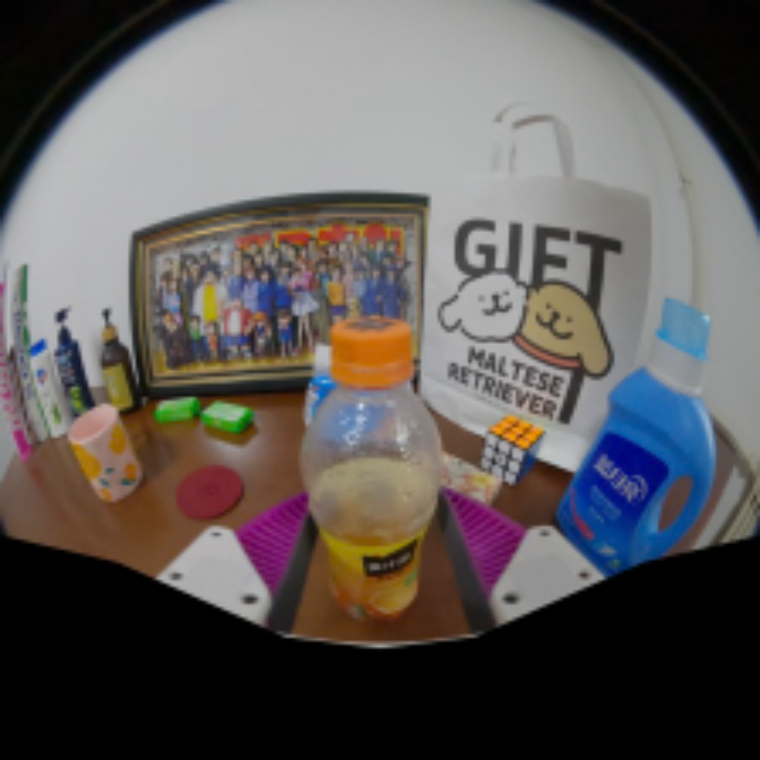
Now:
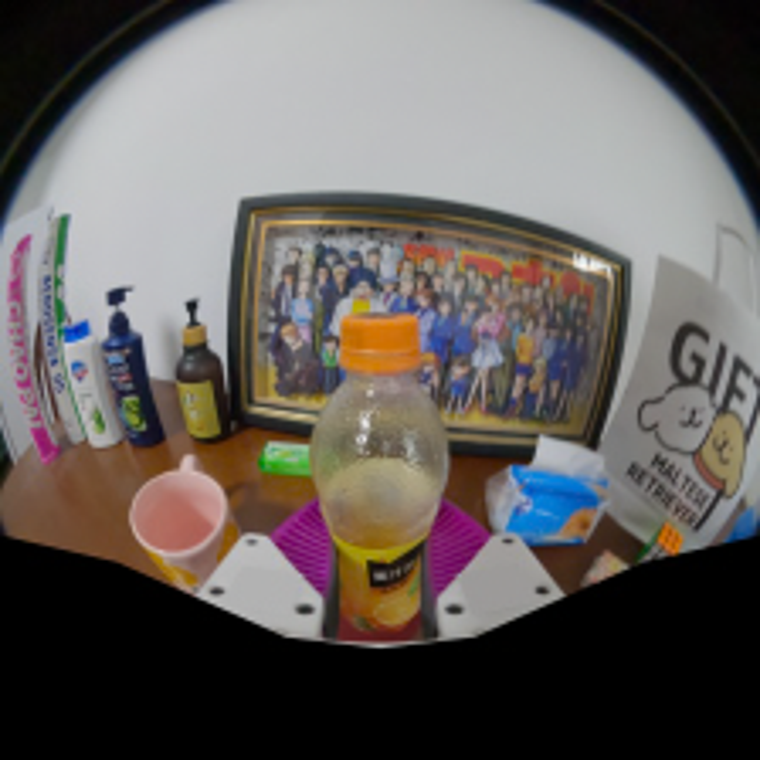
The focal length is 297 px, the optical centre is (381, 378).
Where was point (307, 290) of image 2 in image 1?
[176, 287]
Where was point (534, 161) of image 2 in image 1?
[342, 144]
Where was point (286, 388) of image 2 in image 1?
[172, 362]
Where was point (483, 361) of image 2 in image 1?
[301, 310]
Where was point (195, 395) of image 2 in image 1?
[113, 376]
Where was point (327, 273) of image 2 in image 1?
[187, 271]
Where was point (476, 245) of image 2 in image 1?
[287, 224]
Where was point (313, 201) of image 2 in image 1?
[174, 224]
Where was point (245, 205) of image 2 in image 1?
[135, 236]
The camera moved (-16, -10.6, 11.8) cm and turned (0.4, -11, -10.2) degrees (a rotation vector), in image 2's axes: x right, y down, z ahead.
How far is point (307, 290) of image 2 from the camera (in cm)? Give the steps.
Same point in image 1: (176, 287)
Lens distortion: too large to triangulate
Estimated depth ≈ 39.2 cm
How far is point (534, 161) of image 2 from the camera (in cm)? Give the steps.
Same point in image 1: (342, 144)
Lens distortion: too large to triangulate
Estimated depth ≈ 33.4 cm
